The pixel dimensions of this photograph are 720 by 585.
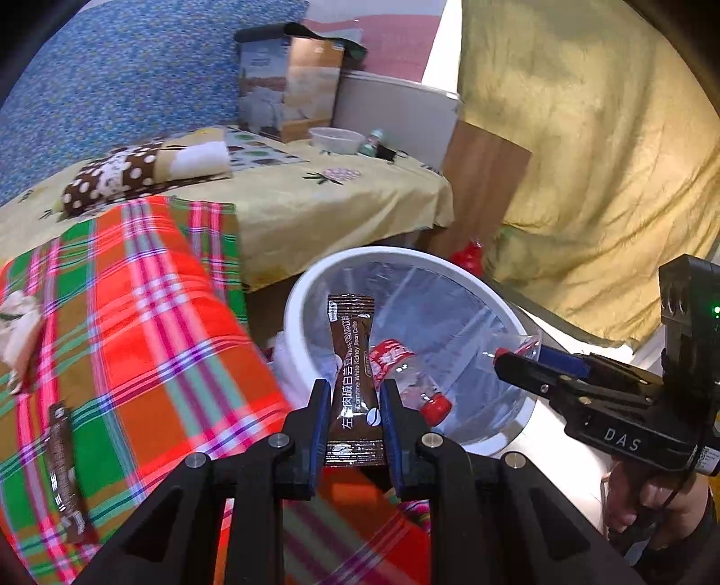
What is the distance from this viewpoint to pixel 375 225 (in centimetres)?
74.3

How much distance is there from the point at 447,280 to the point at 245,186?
0.503 m

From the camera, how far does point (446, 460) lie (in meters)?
0.067

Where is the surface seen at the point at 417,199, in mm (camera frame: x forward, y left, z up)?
(799, -187, 364)

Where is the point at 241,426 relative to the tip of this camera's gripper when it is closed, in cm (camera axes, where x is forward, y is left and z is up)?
(0.9, 6.5, -2.8)

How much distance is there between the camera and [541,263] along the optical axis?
85.1 cm

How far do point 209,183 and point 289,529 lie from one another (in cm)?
69.3

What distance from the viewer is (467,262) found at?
0.940 meters

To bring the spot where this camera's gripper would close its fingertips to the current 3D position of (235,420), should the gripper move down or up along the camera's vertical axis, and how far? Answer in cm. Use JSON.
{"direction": "down", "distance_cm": 2.5}

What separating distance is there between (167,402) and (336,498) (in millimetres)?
115

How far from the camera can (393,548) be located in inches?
4.28

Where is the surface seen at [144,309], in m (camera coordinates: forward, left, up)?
(0.170, 0.166, 0.005)

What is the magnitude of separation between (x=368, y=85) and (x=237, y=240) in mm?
1007

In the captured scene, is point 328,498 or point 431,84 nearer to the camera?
point 328,498

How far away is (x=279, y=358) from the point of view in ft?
0.624

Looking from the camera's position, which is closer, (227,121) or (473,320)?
(473,320)

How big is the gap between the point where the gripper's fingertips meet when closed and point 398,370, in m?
0.134

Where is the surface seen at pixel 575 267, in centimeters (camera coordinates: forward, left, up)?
(77.9, -80.6, 18.2)

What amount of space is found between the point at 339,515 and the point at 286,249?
55.4 cm

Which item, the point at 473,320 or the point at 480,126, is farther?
the point at 480,126

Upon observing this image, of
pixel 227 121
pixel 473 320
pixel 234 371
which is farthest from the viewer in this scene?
pixel 227 121

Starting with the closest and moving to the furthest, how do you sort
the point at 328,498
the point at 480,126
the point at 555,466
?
the point at 328,498
the point at 555,466
the point at 480,126

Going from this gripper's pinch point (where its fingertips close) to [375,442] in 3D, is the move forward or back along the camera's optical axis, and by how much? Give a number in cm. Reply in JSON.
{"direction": "back", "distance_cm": 3.1}

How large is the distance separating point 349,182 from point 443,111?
1.707 ft

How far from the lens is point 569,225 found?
2.420 ft

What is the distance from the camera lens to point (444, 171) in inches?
35.46

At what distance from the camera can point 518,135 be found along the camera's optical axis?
27.13 inches
